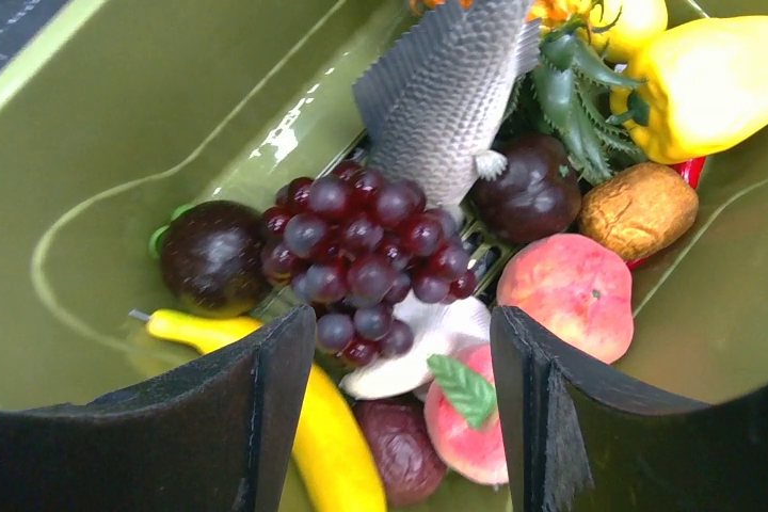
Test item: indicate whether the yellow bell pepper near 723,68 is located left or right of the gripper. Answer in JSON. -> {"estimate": "right"}
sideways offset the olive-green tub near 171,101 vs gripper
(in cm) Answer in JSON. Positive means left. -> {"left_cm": 10.2}
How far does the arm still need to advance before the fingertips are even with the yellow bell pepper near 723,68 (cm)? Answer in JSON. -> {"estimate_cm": 14.2}
